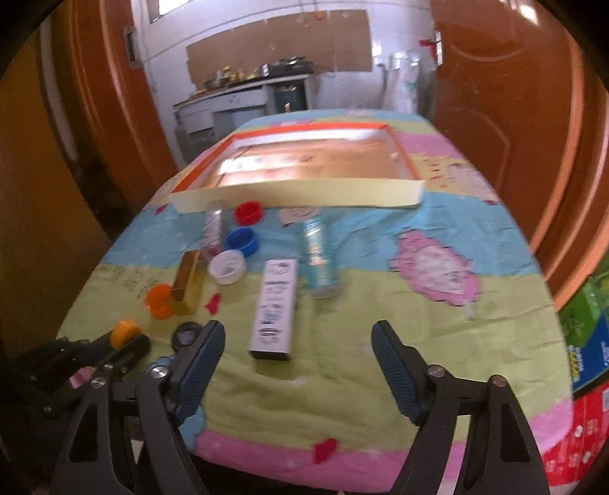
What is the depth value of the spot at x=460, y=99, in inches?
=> The camera is 22.7 in from the spot at x=460, y=99.
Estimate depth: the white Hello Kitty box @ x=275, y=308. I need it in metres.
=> I'd estimate 0.155 m.
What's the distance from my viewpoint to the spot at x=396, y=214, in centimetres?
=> Looks like 21.9 cm.
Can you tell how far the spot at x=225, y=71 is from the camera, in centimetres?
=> I'd say 163.4 cm.
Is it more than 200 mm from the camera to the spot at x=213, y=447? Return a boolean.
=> false
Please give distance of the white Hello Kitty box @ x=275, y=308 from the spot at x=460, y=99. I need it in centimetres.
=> That's roughly 99.6 cm.
